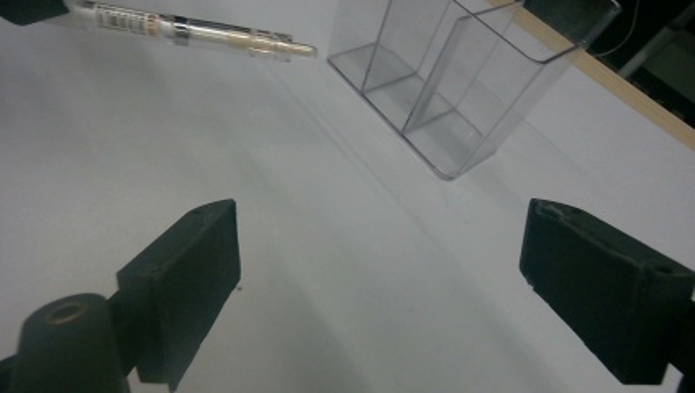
Input: Compared with the organizer at pixel (459,90), is the pen at pixel (195,31) farther from the camera? Return a boolean.
Output: False
Input: What's the straight distance from the pen at pixel (195,31) over to the organizer at pixel (459,90) (m)? Roughly is fine. Number only.
Output: 0.12
Input: Please identify which of point (618,213) and point (31,81) is nearest the camera.
Output: point (31,81)
Input: I'd like to know how much farther point (313,102) is than point (504,293) from where the camera is. Use m. Roughly is fine. Number only.
Output: 0.05
